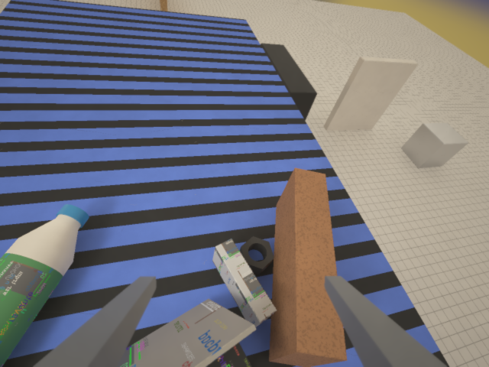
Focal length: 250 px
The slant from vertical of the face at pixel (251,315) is 1 degree.
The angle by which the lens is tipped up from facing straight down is 40 degrees.
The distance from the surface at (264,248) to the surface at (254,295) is 7 cm.
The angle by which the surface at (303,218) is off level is 0 degrees.
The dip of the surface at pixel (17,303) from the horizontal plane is 48 degrees.
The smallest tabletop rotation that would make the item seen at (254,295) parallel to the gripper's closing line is 57 degrees.
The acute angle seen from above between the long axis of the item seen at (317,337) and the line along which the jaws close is 83 degrees.
